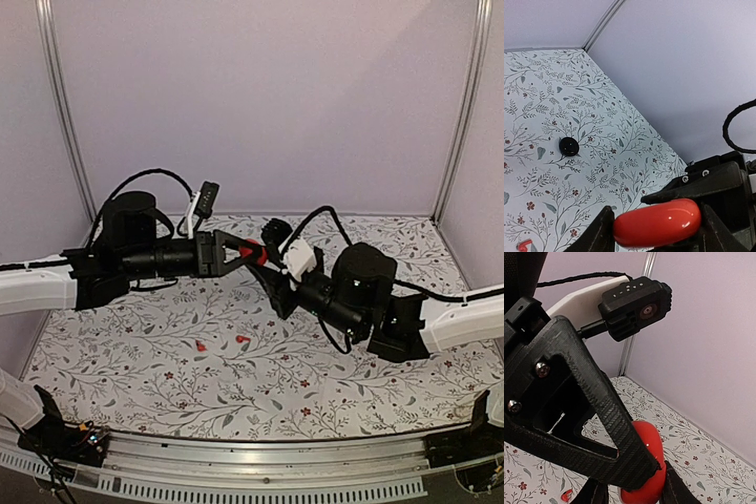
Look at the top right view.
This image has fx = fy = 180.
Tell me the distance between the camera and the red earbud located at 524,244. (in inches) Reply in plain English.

The estimated depth of the red earbud located at 524,244 from the camera is 7.6 inches.

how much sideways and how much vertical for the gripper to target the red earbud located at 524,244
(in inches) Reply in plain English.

To line the gripper up with the red earbud located at 524,244, it should move 8.6 inches left and 7.0 inches down.

